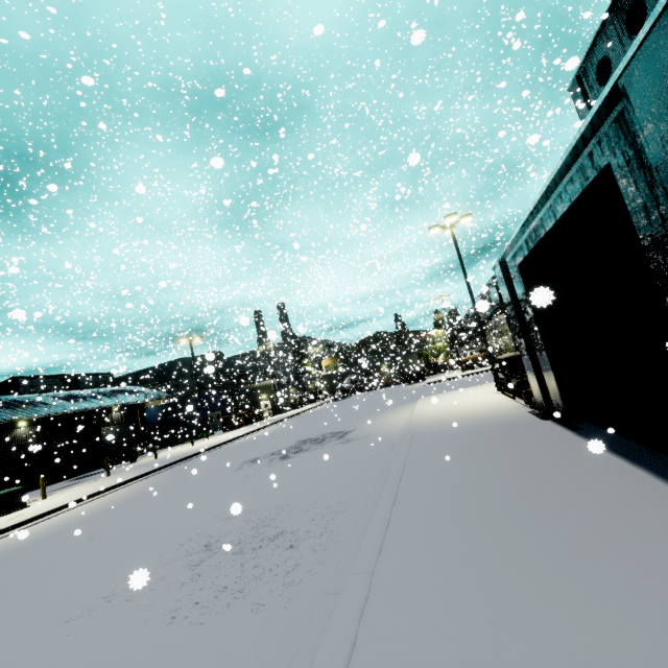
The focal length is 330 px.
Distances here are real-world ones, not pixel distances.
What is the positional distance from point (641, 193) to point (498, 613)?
4913 mm

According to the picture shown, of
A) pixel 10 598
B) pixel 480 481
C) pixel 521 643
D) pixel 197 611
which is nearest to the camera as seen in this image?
pixel 521 643

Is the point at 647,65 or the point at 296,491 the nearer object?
the point at 647,65

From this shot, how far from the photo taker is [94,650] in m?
4.42

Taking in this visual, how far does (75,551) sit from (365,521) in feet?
26.8

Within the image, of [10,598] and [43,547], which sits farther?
[43,547]

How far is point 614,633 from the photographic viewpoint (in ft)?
8.60

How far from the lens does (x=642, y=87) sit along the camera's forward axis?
3334 mm

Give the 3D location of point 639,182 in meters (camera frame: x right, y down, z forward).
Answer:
(3.68, -1.83, 4.02)

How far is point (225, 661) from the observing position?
368 cm

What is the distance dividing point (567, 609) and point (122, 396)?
43.1m

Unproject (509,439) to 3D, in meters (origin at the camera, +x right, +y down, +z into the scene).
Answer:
(4.47, 2.69, 8.48)

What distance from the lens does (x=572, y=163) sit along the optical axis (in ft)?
17.0

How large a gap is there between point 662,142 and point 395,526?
578 cm

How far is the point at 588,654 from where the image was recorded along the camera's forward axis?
2512 mm

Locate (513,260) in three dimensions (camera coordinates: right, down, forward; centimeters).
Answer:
(517, -212, 964)

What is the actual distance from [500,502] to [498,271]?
7.66 metres

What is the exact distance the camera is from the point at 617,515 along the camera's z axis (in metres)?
4.19

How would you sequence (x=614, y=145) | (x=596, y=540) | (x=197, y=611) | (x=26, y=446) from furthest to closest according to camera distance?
(x=26, y=446), (x=197, y=611), (x=614, y=145), (x=596, y=540)

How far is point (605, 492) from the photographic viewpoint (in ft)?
15.7

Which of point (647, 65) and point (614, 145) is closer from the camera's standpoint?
point (647, 65)

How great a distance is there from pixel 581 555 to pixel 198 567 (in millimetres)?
6054

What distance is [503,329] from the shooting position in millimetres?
45625
